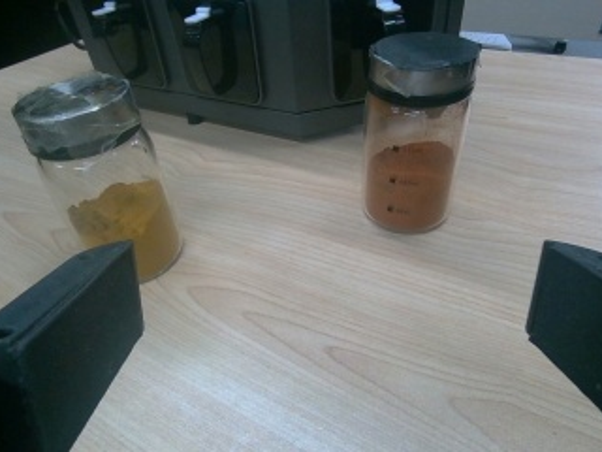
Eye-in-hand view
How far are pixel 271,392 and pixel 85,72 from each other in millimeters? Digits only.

553

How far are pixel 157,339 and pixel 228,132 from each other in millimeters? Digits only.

230

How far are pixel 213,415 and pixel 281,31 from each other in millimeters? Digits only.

251

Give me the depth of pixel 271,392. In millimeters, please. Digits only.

185

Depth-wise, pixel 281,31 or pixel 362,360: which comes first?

pixel 362,360

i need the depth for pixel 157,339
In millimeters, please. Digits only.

212

